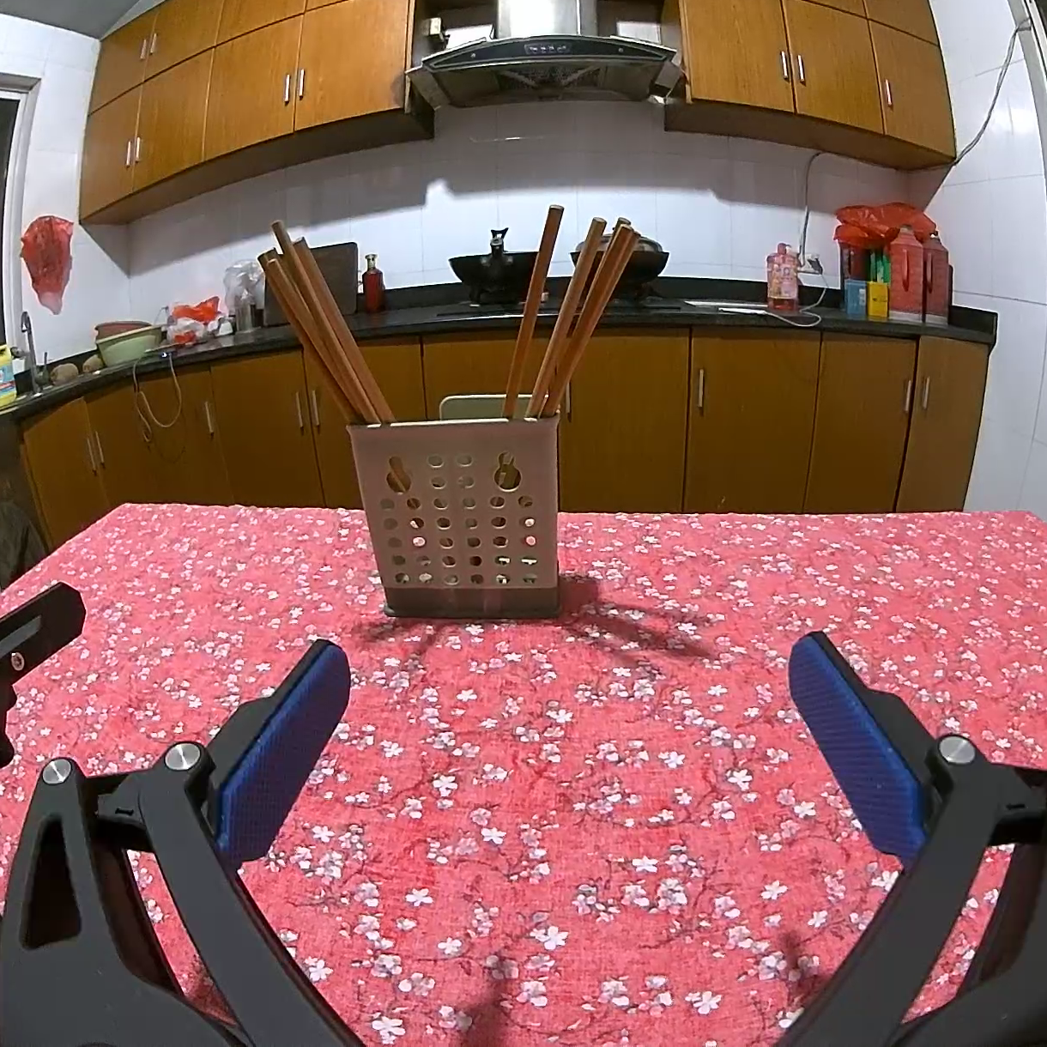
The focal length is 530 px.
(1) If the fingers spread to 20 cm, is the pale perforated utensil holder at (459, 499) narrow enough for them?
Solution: yes
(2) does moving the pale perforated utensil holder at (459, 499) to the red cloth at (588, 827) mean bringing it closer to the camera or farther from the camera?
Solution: closer
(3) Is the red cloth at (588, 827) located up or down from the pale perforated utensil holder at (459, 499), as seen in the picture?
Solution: down
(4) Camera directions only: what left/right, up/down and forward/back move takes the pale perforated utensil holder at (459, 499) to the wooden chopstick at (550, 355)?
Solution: 5.9 cm right, 8.1 cm up, 4.2 cm back
